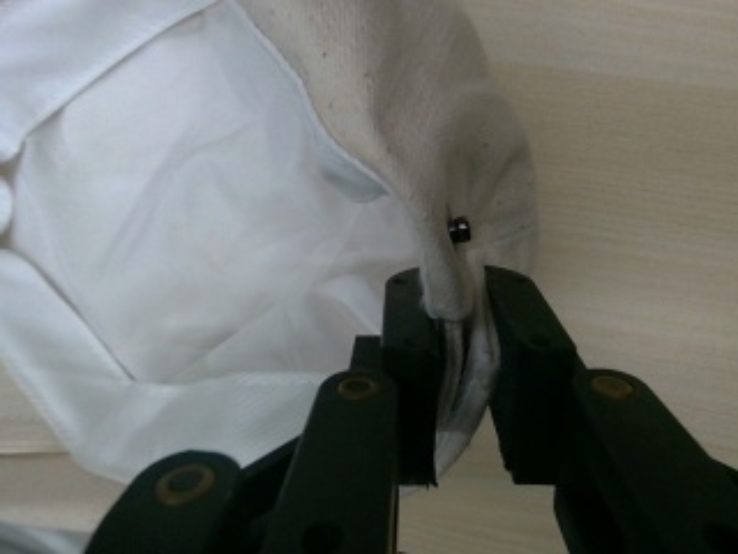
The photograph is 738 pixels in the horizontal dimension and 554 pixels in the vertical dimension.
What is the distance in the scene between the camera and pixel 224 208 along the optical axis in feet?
0.601

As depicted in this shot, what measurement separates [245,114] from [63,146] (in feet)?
0.231

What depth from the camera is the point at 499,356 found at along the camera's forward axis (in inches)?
3.36

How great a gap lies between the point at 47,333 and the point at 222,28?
0.133m

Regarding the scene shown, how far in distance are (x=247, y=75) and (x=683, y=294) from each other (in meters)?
0.164

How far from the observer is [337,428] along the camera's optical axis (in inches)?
2.50

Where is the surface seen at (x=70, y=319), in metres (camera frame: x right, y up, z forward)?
(-0.115, -0.016, 0.203)

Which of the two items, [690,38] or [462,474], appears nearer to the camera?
[690,38]

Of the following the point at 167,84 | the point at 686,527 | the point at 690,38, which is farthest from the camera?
the point at 167,84

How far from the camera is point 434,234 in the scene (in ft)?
0.283

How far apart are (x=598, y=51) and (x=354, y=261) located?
10.3 centimetres

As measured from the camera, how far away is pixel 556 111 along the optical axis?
0.155 metres

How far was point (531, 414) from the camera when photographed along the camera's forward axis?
7.6cm

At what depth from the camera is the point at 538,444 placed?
0.077 meters

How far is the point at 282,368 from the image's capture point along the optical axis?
0.607 ft

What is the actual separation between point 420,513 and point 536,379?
148 millimetres

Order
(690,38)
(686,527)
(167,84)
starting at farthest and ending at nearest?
(167,84), (690,38), (686,527)

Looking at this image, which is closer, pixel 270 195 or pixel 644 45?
pixel 644 45

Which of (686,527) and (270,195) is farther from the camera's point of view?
(270,195)

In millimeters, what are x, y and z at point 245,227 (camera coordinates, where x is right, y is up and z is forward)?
(-43, 18, 183)

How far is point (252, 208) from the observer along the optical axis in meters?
0.181

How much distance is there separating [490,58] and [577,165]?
4.4 cm

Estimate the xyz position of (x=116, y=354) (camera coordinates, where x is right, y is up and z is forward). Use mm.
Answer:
(-97, -30, 202)
